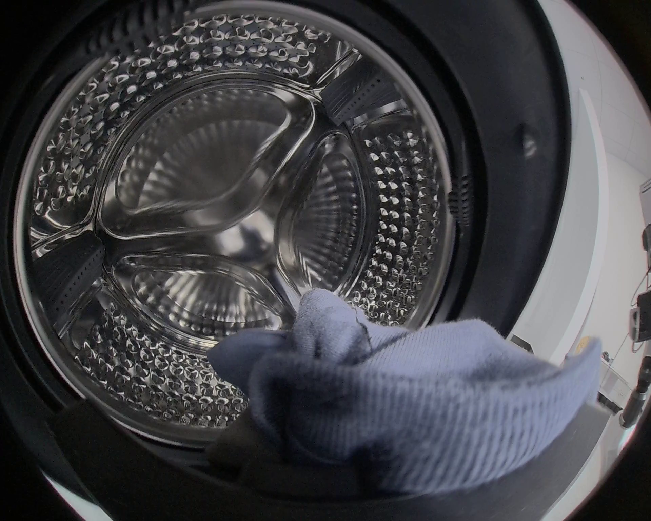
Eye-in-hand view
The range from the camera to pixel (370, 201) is 34 centimetres.
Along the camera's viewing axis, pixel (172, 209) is 19 centimetres out.
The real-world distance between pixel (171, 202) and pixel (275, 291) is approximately 23 centimetres.
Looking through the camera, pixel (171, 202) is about 19 centimetres away.
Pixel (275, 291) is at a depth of 32 centimetres.
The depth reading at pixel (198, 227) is 22 centimetres.
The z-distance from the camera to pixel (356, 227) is 36 centimetres.
